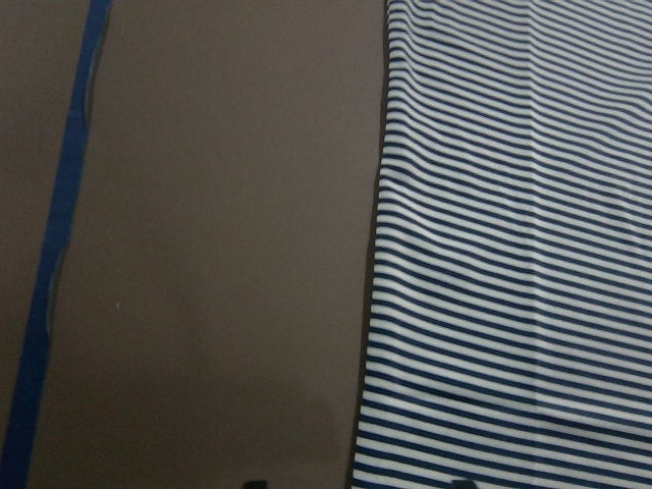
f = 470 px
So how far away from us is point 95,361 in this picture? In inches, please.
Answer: Around 7.4 inches.
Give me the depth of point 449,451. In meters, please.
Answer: Roughly 0.208 meters from the viewpoint.
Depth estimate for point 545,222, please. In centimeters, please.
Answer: 25.0 centimeters.
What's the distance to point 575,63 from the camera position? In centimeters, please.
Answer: About 28.4 centimeters from the camera.
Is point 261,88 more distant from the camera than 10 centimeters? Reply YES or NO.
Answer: YES
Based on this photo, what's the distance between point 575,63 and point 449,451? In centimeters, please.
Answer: It's about 23.5 centimeters.
